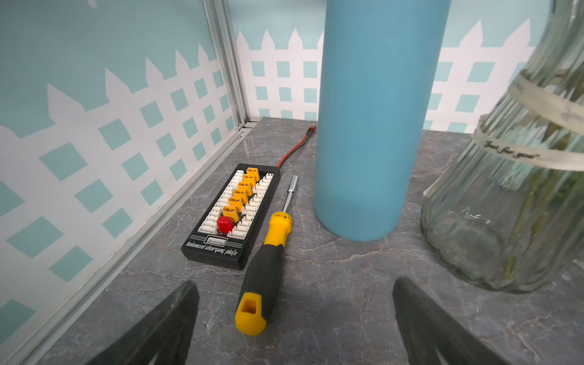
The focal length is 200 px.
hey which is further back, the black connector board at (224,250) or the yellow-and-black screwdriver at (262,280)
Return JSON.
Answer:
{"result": "black connector board"}
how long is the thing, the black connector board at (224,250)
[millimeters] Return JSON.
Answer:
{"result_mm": 132}
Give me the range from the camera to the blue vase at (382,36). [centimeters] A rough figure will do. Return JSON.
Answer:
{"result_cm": 11}
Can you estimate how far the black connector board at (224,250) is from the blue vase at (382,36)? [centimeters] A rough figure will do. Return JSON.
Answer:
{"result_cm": 21}
